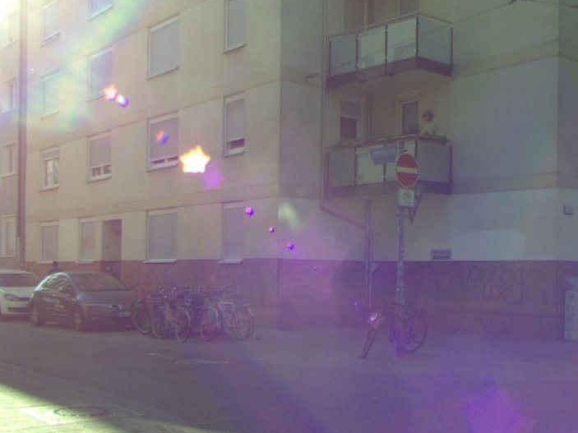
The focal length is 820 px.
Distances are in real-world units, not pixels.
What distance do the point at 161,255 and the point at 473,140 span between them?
1042 cm

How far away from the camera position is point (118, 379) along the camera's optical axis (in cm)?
1088

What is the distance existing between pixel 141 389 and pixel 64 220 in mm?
21739

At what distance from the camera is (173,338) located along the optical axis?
1740 cm

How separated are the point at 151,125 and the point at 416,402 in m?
18.4

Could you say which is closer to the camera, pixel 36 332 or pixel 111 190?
pixel 36 332

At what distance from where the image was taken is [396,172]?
1428 centimetres

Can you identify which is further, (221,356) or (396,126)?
(396,126)

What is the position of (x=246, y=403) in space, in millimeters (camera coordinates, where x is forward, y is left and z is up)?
(8923, 473, -1978)

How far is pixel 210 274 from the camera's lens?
2249 cm

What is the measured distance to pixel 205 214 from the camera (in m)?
22.9

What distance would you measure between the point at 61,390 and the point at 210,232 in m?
12.7

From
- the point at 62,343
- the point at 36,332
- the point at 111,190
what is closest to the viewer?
the point at 62,343

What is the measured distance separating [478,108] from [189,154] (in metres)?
8.61

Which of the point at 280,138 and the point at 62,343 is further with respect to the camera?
the point at 280,138

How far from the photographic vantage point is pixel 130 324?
21.2m

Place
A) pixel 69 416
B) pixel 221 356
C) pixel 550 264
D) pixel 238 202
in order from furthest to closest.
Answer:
pixel 238 202 > pixel 550 264 > pixel 221 356 > pixel 69 416

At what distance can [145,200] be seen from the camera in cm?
2570

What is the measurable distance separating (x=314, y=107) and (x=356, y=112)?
1.52 meters

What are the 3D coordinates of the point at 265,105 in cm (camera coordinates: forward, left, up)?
(2084, 57, 266)

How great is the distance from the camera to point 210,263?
889 inches

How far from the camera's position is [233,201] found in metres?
21.9

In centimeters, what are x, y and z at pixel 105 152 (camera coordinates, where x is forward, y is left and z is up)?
(2828, 619, 206)
